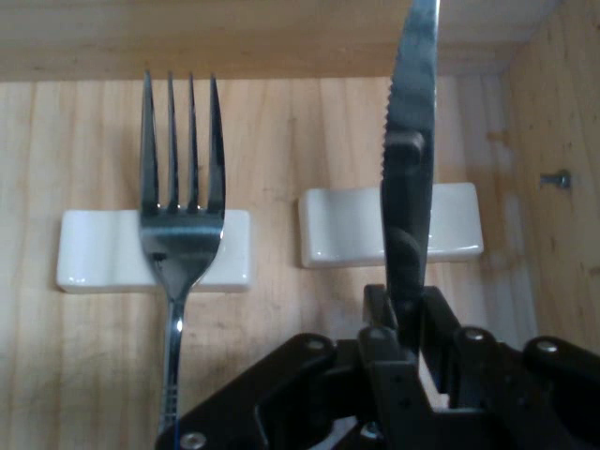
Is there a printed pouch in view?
no
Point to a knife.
<410, 123>
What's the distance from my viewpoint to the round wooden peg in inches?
I can't tell, because I don't see any round wooden peg.
